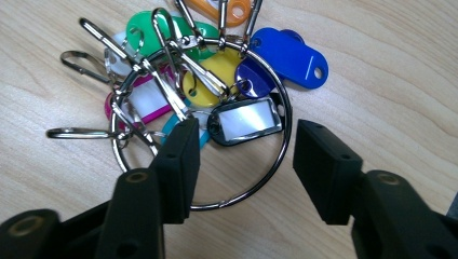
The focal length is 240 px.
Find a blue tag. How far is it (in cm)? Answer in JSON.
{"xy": [298, 62], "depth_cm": 12.5}
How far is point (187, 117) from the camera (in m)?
0.114
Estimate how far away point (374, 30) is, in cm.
13.8
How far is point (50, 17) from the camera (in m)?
0.114
